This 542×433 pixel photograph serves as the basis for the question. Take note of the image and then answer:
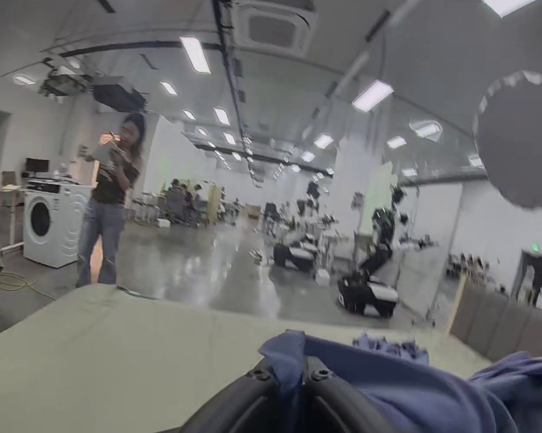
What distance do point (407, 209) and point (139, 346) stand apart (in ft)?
13.255

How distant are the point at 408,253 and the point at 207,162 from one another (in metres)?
6.790

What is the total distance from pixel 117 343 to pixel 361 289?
2476 mm

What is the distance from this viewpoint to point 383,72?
553.8 centimetres

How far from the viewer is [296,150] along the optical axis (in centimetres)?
848.1

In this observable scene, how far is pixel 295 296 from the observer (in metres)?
2.900

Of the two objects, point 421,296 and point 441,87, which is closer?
point 421,296

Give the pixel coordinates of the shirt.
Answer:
[437,402]

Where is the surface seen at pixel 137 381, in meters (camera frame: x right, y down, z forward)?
(-0.347, 0.392, 0.460)

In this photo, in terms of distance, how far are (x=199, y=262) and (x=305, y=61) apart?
6081 mm

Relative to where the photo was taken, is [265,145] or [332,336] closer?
[332,336]

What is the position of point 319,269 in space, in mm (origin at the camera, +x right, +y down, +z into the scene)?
(806, 869, 3941)

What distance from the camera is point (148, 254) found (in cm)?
341.1

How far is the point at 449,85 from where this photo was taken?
471.4cm

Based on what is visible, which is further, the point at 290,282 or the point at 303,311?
the point at 290,282

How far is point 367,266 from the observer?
8.982 feet

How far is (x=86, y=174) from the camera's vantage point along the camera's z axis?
248.46 inches

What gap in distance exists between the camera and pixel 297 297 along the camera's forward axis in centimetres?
283.8

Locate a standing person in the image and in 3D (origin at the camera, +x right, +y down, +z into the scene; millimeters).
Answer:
[111, 199], at (-1129, -156, 1537)
